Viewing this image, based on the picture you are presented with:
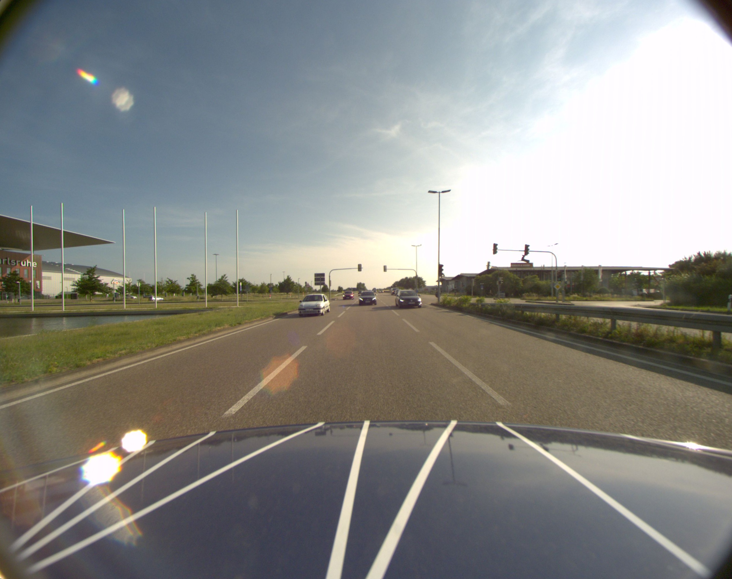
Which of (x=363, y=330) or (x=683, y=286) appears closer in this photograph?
(x=363, y=330)

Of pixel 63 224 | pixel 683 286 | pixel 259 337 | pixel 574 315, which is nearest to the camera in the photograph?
pixel 574 315

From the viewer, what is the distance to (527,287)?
2301 inches

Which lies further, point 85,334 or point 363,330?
point 85,334

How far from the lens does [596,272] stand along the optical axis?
60693 millimetres

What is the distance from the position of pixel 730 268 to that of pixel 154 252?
5804 centimetres

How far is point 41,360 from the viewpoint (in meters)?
8.07

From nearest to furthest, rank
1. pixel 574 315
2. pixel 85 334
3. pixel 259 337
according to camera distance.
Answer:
pixel 574 315 → pixel 259 337 → pixel 85 334

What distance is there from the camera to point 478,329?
10082mm

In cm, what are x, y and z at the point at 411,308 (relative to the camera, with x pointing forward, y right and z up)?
(2131, 368, -132)

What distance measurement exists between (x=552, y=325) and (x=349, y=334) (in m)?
7.12

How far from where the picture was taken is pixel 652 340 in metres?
6.02

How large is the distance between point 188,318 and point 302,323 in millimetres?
11096

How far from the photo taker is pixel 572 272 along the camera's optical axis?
227ft

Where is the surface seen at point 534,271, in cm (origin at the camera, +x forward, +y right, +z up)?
(6798, 4409, 542)

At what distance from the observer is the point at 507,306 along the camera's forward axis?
1164 centimetres

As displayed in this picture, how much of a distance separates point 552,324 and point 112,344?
55.1 ft

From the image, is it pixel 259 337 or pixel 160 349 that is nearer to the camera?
pixel 160 349

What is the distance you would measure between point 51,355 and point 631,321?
17.3 m

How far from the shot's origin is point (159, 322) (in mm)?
15564

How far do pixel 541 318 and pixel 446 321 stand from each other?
153 inches

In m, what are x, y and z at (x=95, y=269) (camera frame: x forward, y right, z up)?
(63.95, -67.73, 5.79)

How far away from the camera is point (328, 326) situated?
1203 cm
